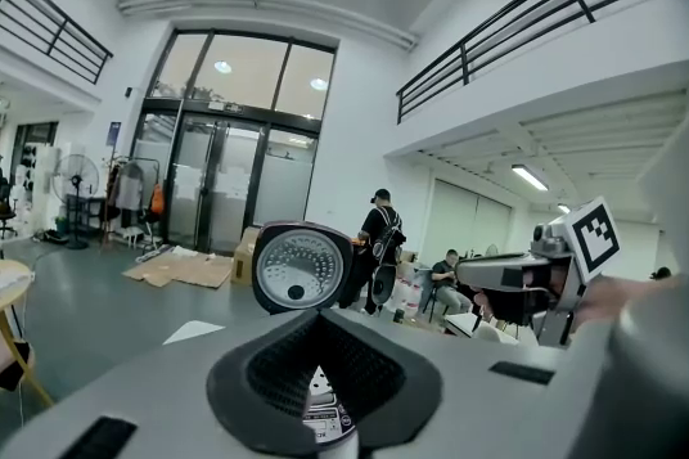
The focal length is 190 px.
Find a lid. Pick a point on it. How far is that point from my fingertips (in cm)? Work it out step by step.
Where the fingertips would meet: at (331, 303), depth ≈ 11.0 cm
Lid: at (300, 268), depth ≈ 50.7 cm
Ahead = object depth − fingertip depth = 50.7 − 11.0 = 39.7 cm
Right of the fingertips ≈ -5.6 cm
Down from the fingertips ≈ 9.1 cm
Straight-line distance = √(ahead² + right² + down²) = √(39.7² + (-5.6)² + 9.1²) = 41.1 cm
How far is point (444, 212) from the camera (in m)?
3.705
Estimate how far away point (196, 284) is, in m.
2.138
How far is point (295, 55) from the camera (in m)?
3.158
